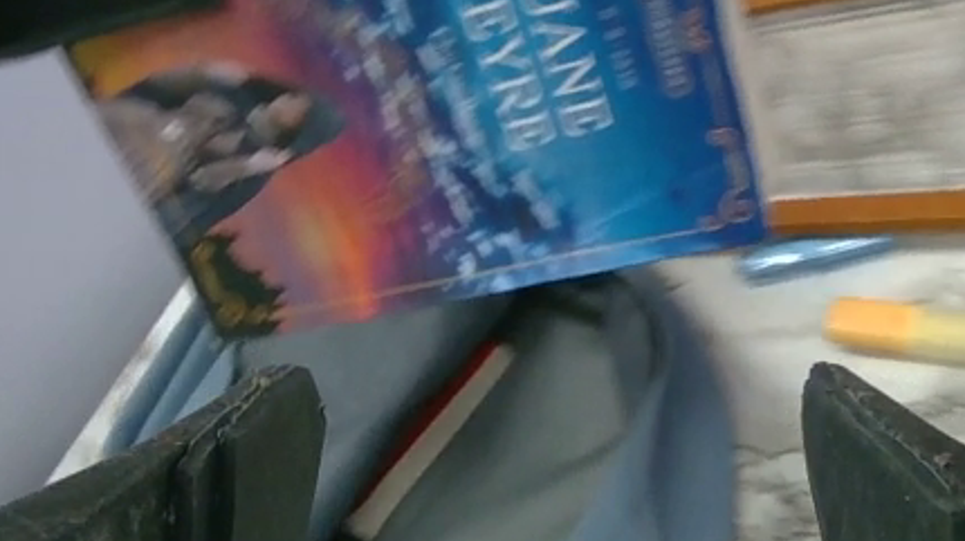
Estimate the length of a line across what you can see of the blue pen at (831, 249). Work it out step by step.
Real size: about 8.0 cm
Opposite edges: (740, 269), (889, 237)
Size in pixels = sqrt((889 - 740)^2 + (269 - 237)^2) = 152 px
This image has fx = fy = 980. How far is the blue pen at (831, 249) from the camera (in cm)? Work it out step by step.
Distance from the camera = focal length * real size / size in pixels = 980 * 8.0 / 152 = 51.6 cm
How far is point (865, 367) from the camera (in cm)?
46.6
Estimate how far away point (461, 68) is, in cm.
29.8
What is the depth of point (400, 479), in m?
0.540
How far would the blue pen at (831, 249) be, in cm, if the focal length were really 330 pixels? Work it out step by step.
Distance from the camera = focal length * real size / size in pixels = 330 * 8.0 / 152 = 17.4 cm
